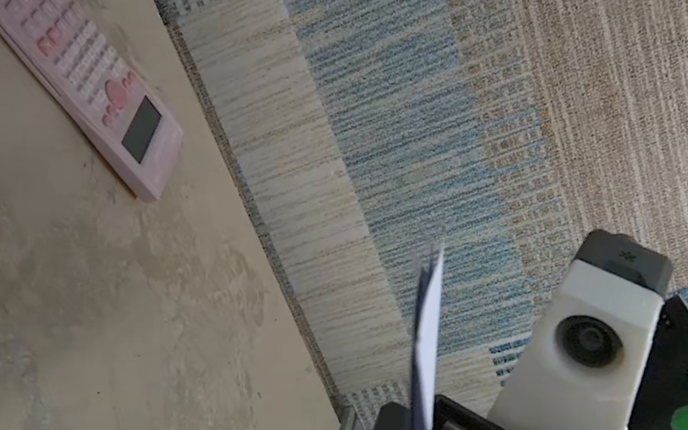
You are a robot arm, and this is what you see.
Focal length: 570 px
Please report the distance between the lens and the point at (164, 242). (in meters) 0.434 m
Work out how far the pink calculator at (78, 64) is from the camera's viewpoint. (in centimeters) 39.0 cm
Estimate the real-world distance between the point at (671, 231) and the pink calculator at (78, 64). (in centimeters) 52.2 cm
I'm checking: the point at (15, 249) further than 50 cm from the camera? nope
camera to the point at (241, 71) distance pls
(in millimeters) 589 mm
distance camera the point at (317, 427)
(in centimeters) 56.5 cm
